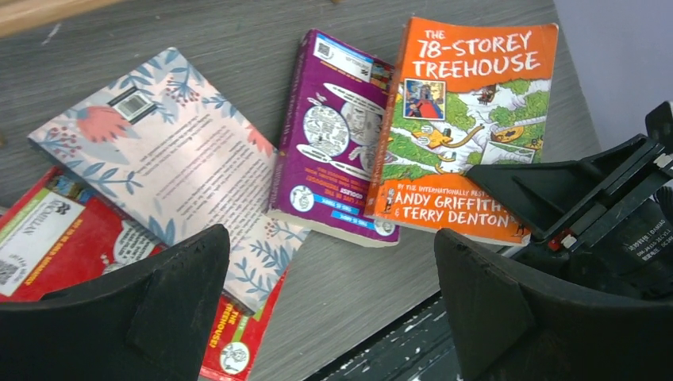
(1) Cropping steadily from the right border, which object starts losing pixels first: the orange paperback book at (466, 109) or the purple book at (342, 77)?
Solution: The orange paperback book.
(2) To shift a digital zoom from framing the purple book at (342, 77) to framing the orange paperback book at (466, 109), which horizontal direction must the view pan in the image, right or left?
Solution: Right.
